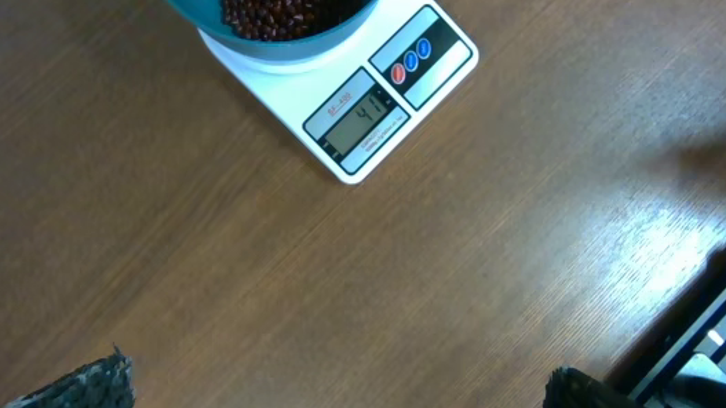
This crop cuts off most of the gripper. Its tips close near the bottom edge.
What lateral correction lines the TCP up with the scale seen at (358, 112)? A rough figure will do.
Right: 10 mm
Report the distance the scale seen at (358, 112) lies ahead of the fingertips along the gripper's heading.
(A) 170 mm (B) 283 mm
(B) 283 mm
